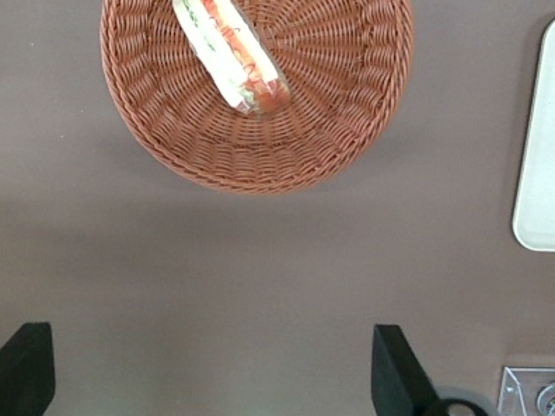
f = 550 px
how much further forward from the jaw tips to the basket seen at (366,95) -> About 39.4 cm
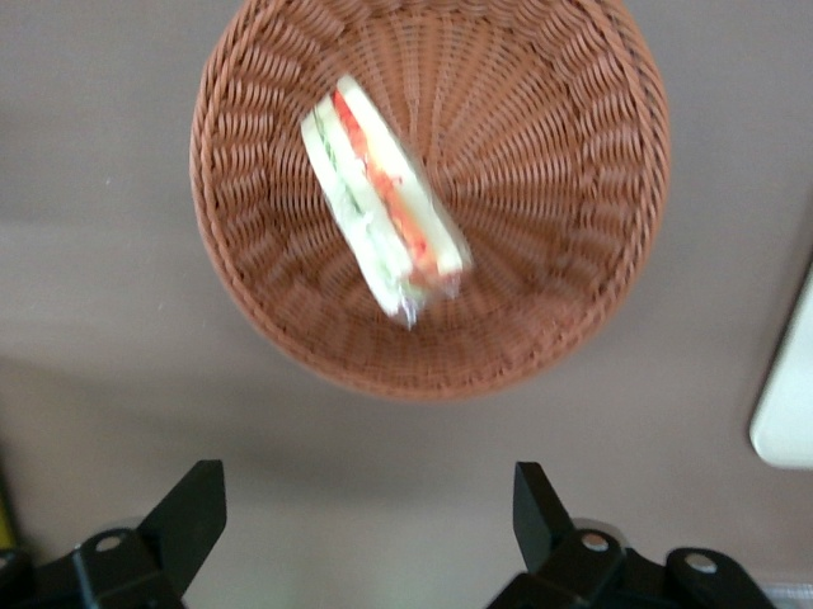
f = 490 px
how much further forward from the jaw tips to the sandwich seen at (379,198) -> About 11.8 cm
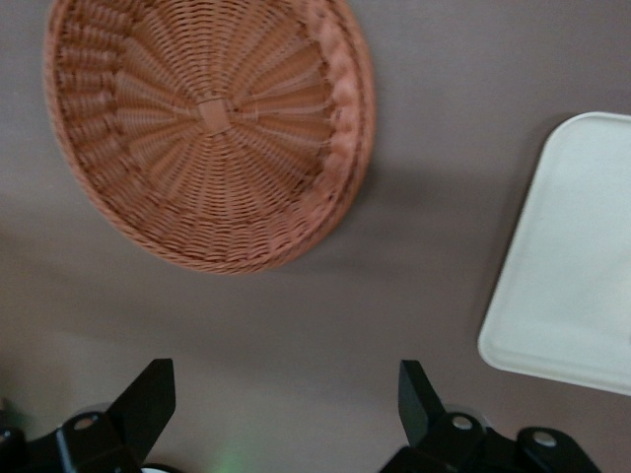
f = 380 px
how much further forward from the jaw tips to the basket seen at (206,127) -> About 22.7 cm
